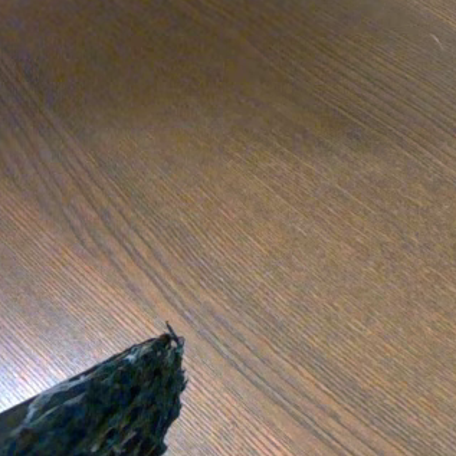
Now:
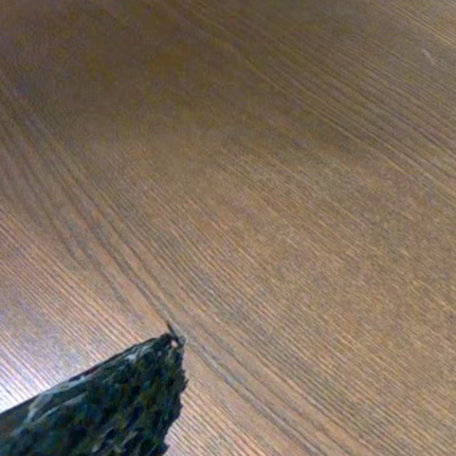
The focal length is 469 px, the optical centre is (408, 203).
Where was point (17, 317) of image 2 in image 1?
[31, 305]
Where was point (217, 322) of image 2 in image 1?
[228, 310]
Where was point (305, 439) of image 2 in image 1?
[317, 425]
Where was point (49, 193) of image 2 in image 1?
[59, 182]
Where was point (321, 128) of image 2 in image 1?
[329, 115]
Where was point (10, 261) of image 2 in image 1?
[22, 250]
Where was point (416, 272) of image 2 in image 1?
[426, 259]
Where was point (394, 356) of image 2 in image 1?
[405, 342]
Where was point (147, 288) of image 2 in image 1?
[157, 276]
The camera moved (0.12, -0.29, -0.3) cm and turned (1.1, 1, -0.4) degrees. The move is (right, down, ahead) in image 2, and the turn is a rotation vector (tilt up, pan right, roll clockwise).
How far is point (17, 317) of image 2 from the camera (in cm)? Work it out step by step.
Same point in image 1: (31, 305)
Lens distortion: too large to triangulate
Estimated depth ≈ 27.3 cm
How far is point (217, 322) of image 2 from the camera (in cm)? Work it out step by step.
Same point in image 1: (228, 310)
Lens distortion: small
With the camera's turn undone = (228, 310) rotated by (-1.1, -1, 0.4) degrees = (217, 319)
Disparity in y = 319 − 322 = -3 px, too small to triangulate
Estimated depth ≈ 27.3 cm
